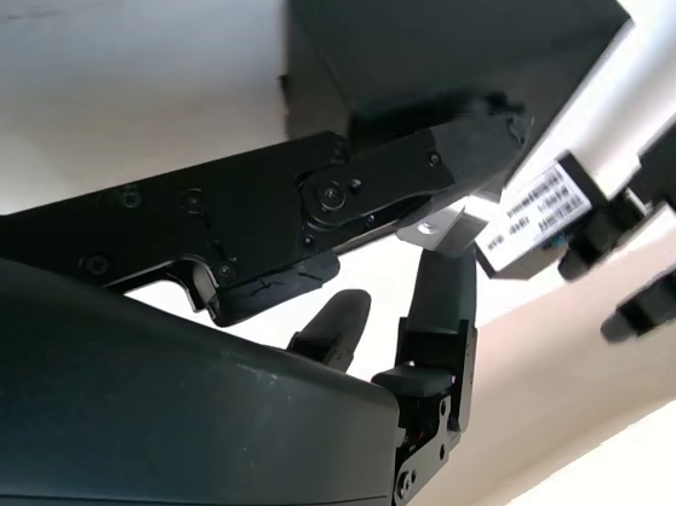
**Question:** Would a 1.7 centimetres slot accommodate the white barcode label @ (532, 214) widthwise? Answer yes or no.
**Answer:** No.

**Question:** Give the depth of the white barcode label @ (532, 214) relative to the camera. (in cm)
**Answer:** The depth is 31.8 centimetres.

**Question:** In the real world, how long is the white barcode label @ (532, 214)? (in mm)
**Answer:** 73 millimetres end to end.

